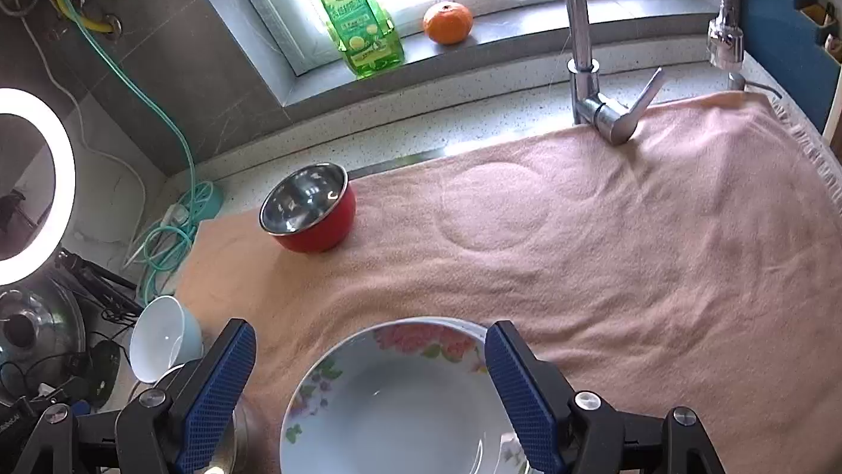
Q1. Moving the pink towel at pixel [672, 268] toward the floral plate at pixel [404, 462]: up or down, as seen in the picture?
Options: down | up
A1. down

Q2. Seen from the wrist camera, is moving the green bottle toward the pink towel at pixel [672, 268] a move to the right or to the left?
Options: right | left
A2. right

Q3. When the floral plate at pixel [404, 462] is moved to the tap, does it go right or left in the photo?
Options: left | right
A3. right

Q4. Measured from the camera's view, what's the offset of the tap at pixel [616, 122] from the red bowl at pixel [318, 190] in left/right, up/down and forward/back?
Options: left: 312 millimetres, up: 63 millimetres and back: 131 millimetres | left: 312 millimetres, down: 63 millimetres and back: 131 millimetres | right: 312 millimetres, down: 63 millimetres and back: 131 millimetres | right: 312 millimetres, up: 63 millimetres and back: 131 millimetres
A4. right: 312 millimetres, up: 63 millimetres and back: 131 millimetres

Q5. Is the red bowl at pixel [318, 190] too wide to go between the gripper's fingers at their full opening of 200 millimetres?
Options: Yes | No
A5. No

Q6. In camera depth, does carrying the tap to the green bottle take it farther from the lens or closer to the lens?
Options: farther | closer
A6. farther

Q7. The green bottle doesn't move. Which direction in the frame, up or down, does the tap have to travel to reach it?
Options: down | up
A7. up

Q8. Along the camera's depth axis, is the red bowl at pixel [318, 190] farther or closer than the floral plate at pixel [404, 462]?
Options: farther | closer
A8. farther

